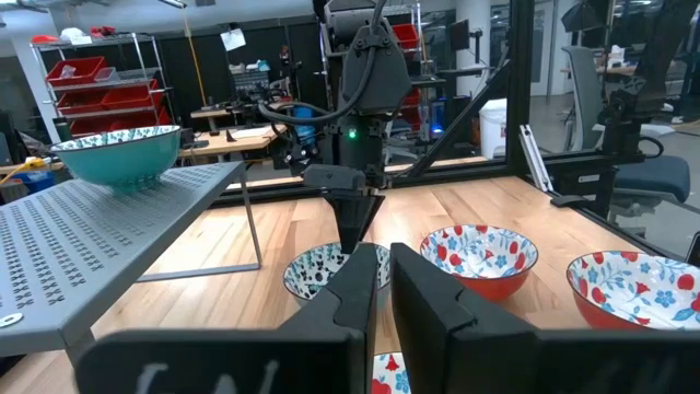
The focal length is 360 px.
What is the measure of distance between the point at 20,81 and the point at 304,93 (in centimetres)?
373.2

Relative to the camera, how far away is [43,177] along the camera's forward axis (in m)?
2.19

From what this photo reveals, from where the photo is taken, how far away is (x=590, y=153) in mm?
778

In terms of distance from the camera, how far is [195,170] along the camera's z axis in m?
0.44

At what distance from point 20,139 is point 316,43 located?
330.7cm

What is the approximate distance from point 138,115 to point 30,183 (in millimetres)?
2781

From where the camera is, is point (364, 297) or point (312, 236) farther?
point (312, 236)

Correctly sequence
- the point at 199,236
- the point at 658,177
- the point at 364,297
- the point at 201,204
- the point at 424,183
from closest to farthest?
1. the point at 364,297
2. the point at 201,204
3. the point at 199,236
4. the point at 424,183
5. the point at 658,177

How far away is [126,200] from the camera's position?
1.124 ft

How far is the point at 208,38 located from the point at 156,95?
1.01 meters

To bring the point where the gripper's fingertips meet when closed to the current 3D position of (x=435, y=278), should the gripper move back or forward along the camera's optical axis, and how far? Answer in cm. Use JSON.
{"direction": "back", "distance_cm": 3.0}

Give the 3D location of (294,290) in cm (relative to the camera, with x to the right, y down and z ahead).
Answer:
(-5.8, 9.0, 35.5)

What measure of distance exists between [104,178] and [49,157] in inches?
98.08

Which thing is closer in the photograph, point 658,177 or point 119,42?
point 658,177

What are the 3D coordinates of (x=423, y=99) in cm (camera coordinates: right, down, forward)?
(83.0, -118.3, 412.2)

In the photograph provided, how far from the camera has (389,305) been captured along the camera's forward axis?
392 millimetres

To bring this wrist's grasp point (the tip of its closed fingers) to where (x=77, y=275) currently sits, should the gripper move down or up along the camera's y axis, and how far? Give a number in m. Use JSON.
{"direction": "down", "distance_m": 0.024}

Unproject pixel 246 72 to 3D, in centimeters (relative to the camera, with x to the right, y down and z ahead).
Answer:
(-139.5, -168.2, 464.6)

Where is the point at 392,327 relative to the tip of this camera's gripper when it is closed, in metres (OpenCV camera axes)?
(0.030, 0.110, 0.249)

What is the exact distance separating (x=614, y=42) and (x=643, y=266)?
473.4 centimetres

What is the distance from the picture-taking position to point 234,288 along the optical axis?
463 mm

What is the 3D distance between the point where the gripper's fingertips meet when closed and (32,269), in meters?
0.24

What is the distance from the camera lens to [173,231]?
268 millimetres

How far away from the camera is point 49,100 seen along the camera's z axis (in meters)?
4.69

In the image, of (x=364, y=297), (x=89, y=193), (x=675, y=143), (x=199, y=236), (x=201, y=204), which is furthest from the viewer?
(x=675, y=143)

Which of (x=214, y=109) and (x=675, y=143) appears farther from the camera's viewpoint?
(x=214, y=109)

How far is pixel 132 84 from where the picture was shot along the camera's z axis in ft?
14.93
